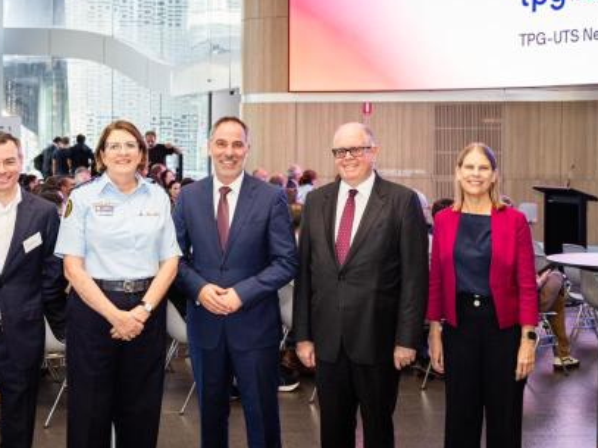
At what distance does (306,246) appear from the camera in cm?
428

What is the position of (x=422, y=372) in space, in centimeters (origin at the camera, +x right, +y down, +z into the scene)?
(89, 107, 754)

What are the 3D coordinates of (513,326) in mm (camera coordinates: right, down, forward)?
(857, 414, 4229)

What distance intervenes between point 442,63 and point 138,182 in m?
12.0

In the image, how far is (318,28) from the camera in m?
16.0

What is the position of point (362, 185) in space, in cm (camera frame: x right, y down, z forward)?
(25, -15, 425)

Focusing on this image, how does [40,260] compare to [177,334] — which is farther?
[177,334]

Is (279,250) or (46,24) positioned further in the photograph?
(46,24)

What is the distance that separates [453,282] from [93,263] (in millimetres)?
1444

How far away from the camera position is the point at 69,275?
3.88m

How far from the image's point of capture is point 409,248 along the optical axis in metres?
4.15

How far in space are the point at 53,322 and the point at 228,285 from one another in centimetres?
72

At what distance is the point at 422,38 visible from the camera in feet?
50.9

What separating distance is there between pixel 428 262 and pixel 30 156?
958 inches

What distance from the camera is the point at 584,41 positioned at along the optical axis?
1442cm

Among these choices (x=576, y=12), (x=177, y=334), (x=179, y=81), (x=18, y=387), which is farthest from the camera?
(x=179, y=81)

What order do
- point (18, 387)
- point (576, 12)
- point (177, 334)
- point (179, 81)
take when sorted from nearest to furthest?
point (18, 387) < point (177, 334) < point (576, 12) < point (179, 81)

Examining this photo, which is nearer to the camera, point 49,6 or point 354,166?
point 354,166

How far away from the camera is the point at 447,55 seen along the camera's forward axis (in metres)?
15.5

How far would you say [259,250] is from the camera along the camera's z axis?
13.8 ft

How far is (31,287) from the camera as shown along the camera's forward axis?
3.95 meters

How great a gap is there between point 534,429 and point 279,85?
11.1 meters

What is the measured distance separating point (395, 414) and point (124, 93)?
21.9 metres
